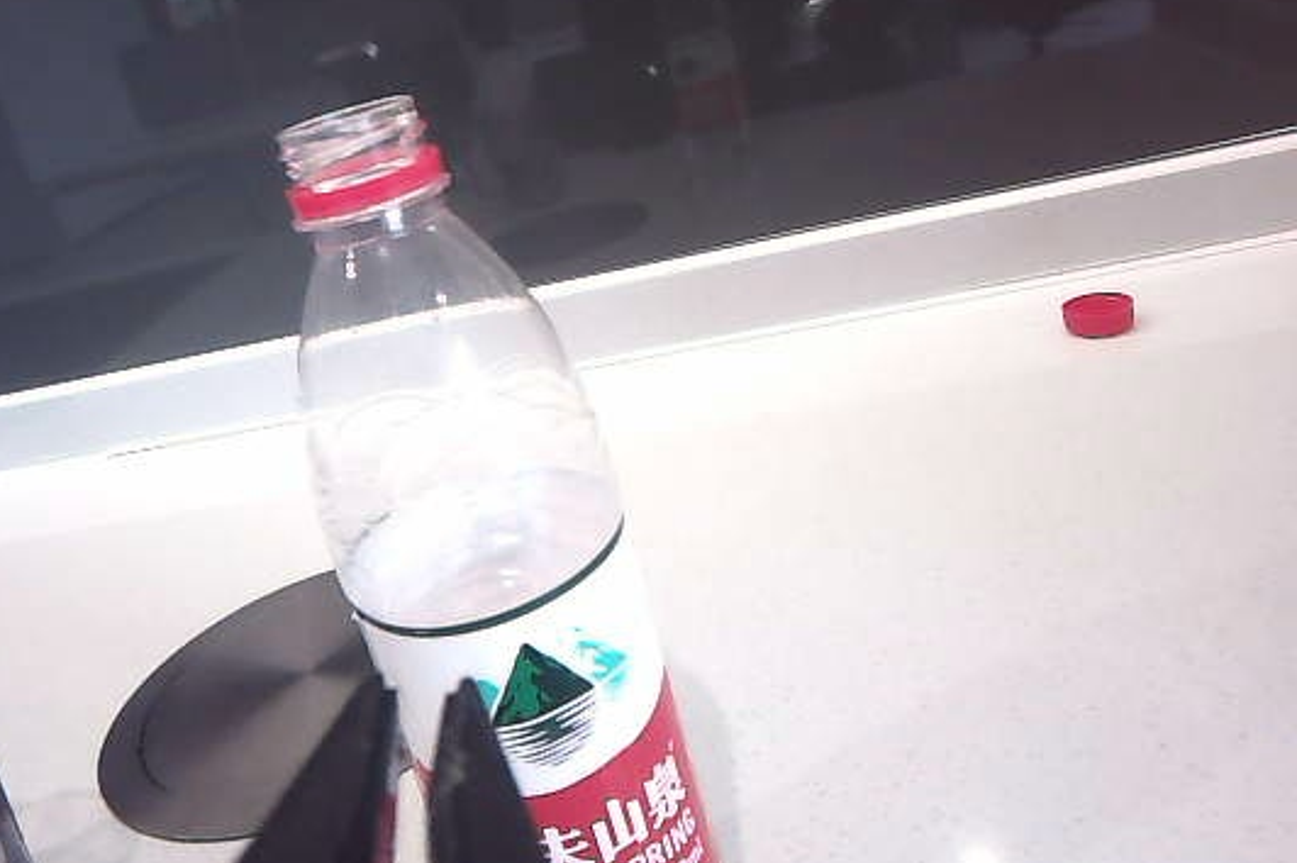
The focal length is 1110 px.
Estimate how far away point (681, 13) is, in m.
0.655
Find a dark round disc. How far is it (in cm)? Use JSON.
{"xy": [210, 739], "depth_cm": 41.9}
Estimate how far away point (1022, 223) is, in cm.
65.5
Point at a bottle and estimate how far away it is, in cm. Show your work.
Pixel: (459, 466)
Endpoints: (332, 550), (608, 471)
Size in the image = √((608 − 332)² + (550 − 471)²) = 287 px
Real size ≈ 6.1 cm
Depth = focal length × real size / size in the image = 1110 × 6.1 / 287 = 23.6 cm
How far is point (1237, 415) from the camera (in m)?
0.469
